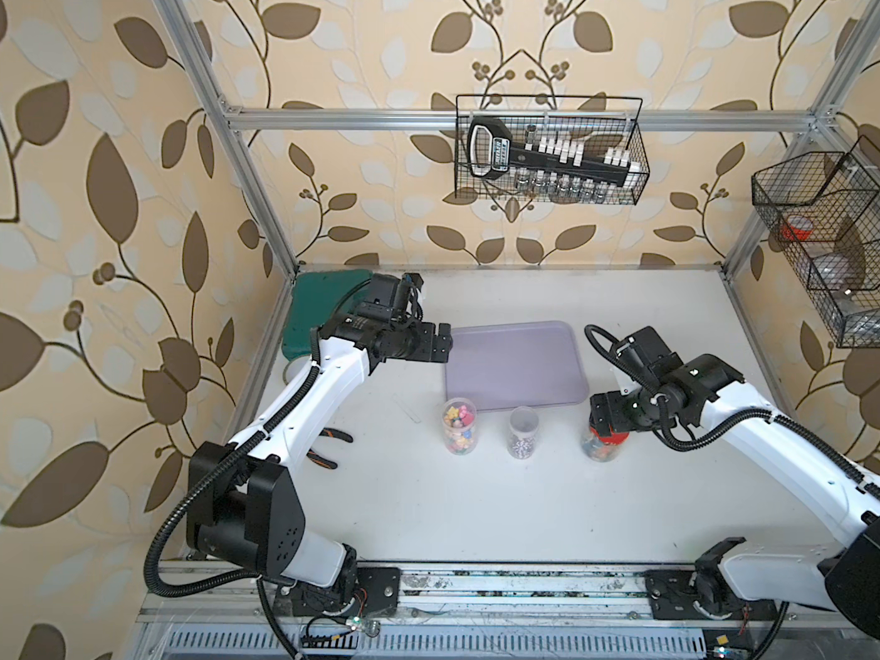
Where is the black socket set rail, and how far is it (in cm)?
(544, 167), 86.8 cm
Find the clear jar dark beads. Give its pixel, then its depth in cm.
(523, 425), 86.5 cm
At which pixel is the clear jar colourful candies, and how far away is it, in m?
(459, 414), 0.867 m
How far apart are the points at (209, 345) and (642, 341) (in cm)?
82.0
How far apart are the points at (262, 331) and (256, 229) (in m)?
0.25
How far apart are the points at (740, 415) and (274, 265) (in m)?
1.11
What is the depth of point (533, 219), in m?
1.14
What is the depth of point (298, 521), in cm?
47.2
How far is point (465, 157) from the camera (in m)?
0.90
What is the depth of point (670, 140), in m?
0.99
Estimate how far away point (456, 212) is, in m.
1.12
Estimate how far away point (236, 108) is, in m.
0.92
